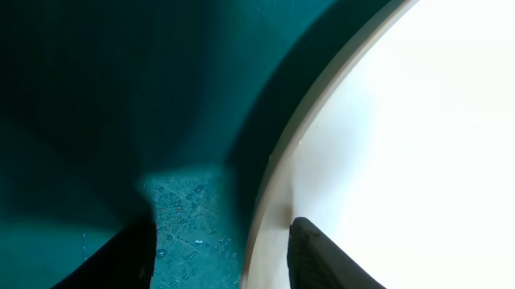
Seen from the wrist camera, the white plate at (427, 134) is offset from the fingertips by 6.0 cm right.
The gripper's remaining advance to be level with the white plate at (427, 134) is 1.3 cm.
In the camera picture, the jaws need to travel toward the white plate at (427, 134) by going up.
